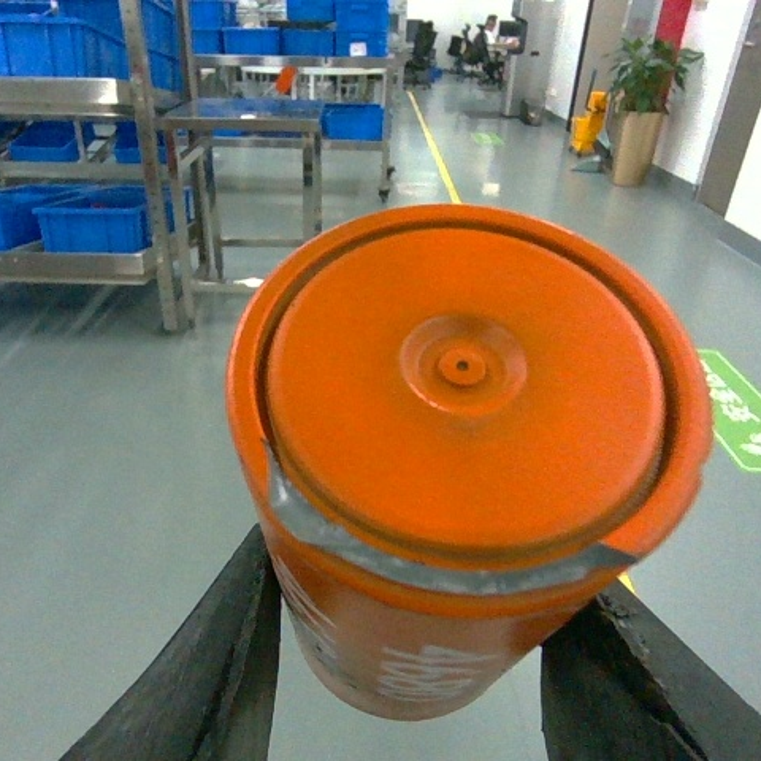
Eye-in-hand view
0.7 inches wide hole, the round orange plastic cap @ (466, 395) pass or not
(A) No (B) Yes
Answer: A
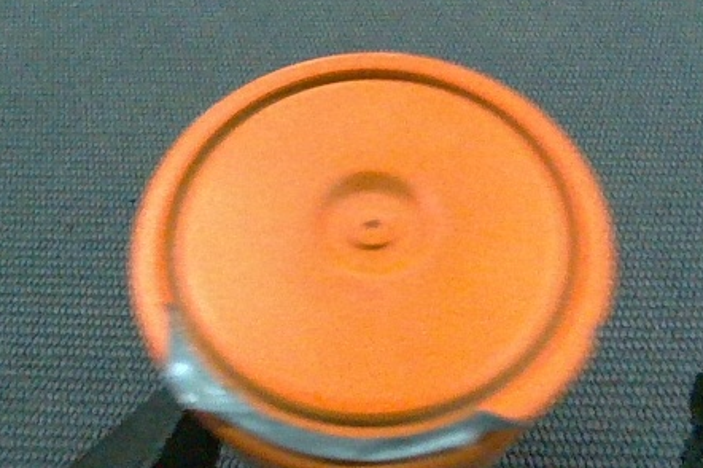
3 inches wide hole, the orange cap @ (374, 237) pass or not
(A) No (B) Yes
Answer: B
